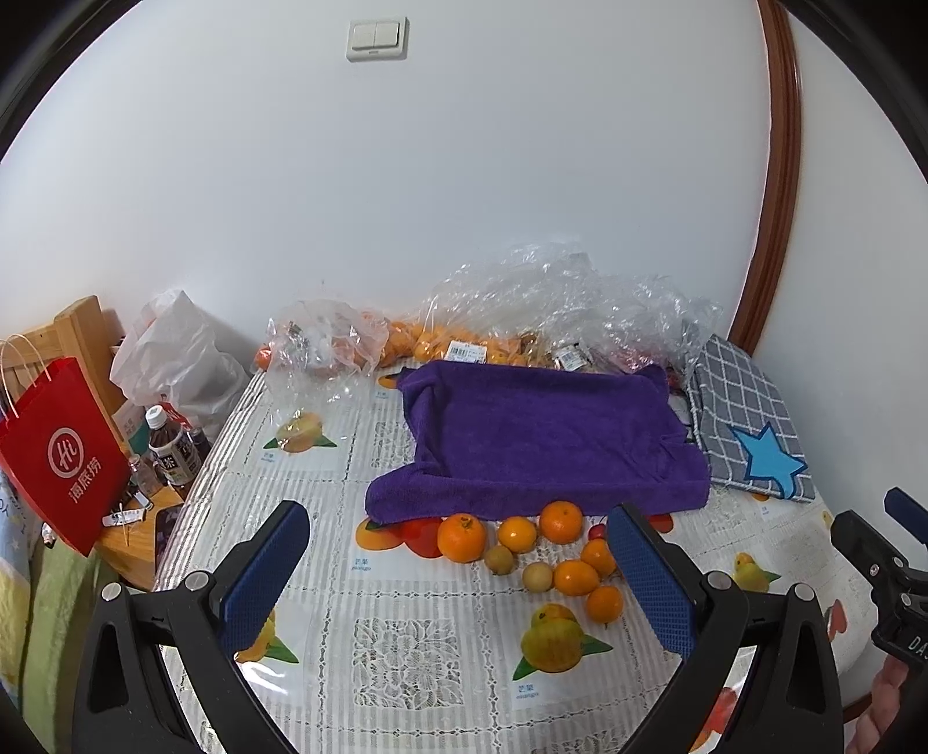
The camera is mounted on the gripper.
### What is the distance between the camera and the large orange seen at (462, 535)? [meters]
About 0.276 meters.

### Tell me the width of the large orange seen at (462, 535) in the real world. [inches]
About 1.6 inches.

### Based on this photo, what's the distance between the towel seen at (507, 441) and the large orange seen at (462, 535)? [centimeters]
About 15.7 centimeters.

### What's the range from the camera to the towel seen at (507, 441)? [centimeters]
About 41.0 centimeters.

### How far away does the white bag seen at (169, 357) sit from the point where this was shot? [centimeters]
About 41.2 centimeters.

